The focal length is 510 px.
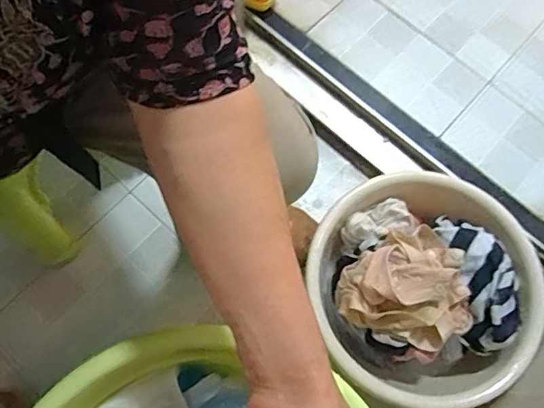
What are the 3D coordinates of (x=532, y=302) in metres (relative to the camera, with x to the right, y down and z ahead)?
(0.344, 0.130, 0.676)

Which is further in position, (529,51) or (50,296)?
(529,51)

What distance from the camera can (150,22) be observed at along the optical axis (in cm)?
28.4

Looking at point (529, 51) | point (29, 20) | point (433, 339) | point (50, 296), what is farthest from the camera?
point (529, 51)

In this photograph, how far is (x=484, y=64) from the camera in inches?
35.71

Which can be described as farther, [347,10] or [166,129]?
[347,10]

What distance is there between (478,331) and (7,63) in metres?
0.619

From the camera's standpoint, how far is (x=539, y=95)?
88.6 cm

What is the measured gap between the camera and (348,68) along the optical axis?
0.898 m

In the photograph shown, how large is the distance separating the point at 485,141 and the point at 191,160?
0.679 m

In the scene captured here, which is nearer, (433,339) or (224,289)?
(224,289)

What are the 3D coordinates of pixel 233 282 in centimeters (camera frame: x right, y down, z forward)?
(-2.5, 5.2, 33.8)

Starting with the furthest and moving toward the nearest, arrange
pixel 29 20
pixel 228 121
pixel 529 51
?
pixel 529 51, pixel 228 121, pixel 29 20

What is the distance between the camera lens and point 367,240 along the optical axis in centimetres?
74.0

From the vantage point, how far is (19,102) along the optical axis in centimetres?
31.7

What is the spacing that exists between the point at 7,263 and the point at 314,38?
0.636 m

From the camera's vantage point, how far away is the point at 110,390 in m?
0.475

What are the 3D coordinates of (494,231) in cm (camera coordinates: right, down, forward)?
(31.2, 3.8, 71.6)

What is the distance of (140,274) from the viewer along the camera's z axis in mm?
808

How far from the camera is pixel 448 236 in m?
0.700

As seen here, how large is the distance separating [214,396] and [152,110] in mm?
307

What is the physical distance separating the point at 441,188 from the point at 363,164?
0.139m

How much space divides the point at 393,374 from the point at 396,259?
205mm
